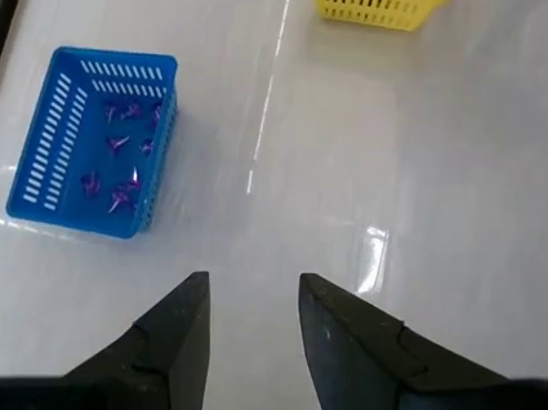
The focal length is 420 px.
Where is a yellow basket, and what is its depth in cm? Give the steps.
Position in the image: (378, 3)
Endpoints: (315, 6), (440, 6)
Size in the image = 440 - 315 = 125 px
Real size: about 10.0 cm
Distance from the camera = focal length * real size / size in the image = 420 * 10.0 / 125 = 33.6 cm
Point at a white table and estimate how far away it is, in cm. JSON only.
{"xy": [472, 175], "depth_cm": 33.5}
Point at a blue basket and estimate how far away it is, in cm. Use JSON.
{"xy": [59, 136], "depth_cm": 37.5}
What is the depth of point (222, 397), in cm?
33.2
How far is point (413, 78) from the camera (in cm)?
36.0
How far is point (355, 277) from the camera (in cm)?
33.4
